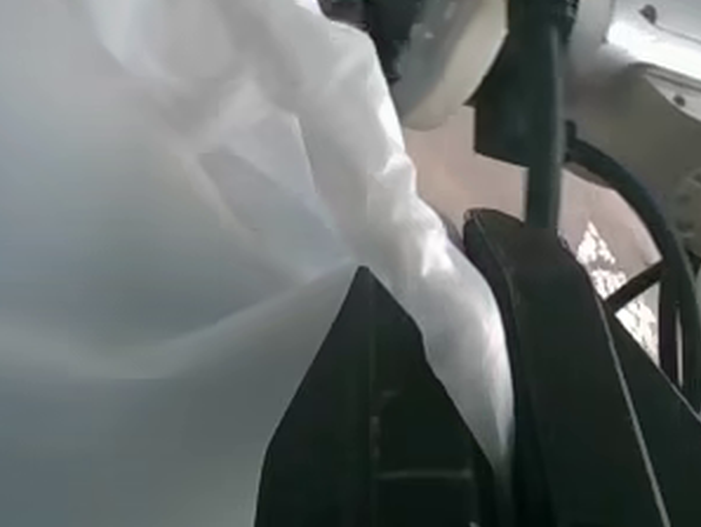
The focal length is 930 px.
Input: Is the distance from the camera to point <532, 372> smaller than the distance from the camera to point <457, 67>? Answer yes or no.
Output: yes
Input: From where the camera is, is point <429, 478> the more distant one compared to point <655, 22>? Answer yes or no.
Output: no
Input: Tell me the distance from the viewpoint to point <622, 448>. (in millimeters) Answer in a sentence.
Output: Seen from the camera, point <622, 448> lies at a depth of 62mm.
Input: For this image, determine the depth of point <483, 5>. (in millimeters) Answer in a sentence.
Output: The scene depth at point <483, 5> is 150mm.
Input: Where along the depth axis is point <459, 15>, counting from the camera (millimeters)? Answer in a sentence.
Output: The estimated depth of point <459, 15> from the camera is 169mm.
